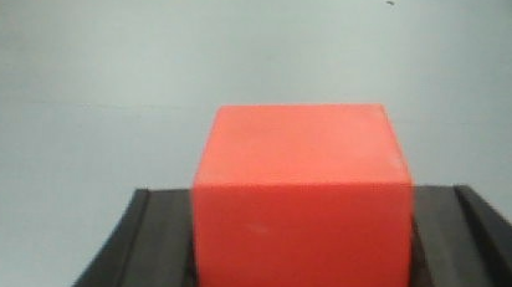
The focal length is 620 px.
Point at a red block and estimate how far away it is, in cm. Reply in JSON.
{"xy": [302, 188], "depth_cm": 9.4}
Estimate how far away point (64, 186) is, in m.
1.468
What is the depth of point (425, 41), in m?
2.030
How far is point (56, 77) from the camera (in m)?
1.863
